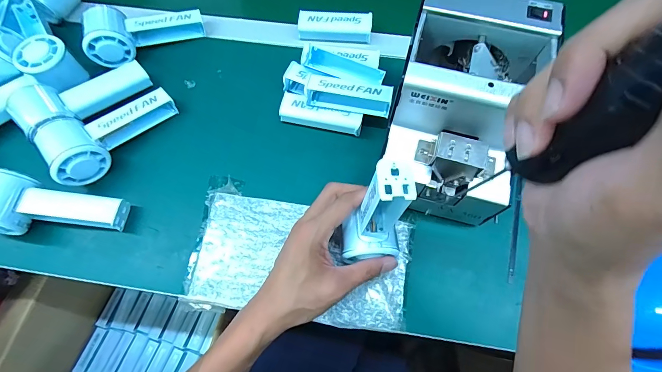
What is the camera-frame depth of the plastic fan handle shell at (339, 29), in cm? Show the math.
Opposite edges: (297, 25), (371, 28)
True size across the line of sight ≈ 10.4 cm
Apparent size = √((371 − 297)² + (28 − 25)²) = 74 px
Focal length ≈ 340 px
Distance from the camera = focal length × true size ÷ apparent size = 340 × 10.4 ÷ 74 = 47.8 cm
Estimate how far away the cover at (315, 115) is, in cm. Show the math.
Opposite edges: (279, 105), (361, 124)
True size across the line of sight ≈ 10.4 cm
Apparent size = √((361 − 279)² + (124 − 105)²) = 84 px
Distance from the camera = focal length × true size ÷ apparent size = 340 × 10.4 ÷ 84 = 42.1 cm
